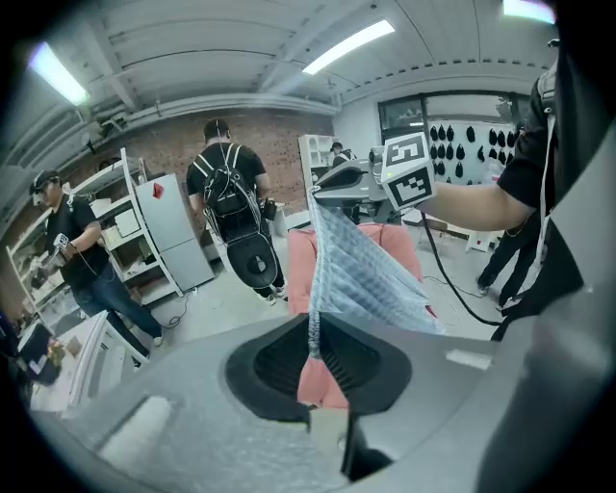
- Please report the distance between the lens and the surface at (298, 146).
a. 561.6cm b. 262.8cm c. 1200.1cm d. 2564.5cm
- b.
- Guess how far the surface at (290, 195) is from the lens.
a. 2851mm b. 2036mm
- a.
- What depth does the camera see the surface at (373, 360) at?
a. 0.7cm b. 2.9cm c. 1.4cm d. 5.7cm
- d.
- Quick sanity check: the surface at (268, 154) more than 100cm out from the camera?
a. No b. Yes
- b.
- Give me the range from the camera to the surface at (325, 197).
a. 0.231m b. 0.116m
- a.
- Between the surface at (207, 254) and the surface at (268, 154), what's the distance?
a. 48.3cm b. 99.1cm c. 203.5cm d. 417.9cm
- c.
